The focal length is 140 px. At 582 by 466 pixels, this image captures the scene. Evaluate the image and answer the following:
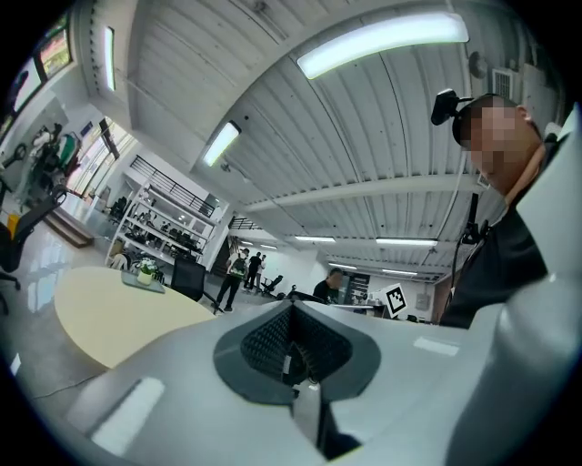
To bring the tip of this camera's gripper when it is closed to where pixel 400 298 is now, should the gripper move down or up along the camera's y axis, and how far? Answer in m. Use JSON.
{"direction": "down", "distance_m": 0.107}

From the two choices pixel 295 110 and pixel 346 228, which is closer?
pixel 295 110

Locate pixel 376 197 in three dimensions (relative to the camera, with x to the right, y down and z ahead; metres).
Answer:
(1.464, -0.579, 2.087)

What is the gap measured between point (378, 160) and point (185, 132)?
3.311m

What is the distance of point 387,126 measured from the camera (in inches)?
41.82

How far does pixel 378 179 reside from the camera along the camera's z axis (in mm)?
1747

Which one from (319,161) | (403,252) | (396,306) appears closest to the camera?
(396,306)

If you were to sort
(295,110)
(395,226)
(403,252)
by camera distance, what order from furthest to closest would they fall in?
(403,252)
(395,226)
(295,110)

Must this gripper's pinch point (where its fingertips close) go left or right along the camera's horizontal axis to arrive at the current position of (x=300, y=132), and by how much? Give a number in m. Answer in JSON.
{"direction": "right", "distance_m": 0.123}

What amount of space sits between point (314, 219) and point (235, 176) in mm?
2222

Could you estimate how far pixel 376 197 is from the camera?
2.057m

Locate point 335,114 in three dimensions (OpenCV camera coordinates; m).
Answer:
(0.484, -1.274, 1.174)

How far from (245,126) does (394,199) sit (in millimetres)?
2579

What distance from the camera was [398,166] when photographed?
1419 millimetres

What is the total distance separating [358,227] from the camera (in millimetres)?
3129

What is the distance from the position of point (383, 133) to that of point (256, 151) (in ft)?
6.029

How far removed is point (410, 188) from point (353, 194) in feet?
2.740

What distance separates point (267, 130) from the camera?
1.624 meters

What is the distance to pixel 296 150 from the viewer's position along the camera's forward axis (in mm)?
1818

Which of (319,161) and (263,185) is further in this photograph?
(263,185)

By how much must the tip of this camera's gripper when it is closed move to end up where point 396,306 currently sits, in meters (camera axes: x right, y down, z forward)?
(0.240, 0.120, 0.138)

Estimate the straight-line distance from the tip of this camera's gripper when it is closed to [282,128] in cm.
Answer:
201.4

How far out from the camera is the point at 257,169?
2.482 meters

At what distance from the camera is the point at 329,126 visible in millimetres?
1332

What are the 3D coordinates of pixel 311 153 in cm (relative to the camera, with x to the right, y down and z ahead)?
(30.0, -111.7, 178.2)

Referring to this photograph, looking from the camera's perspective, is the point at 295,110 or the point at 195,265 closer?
the point at 295,110

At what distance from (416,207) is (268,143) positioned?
2.632 meters
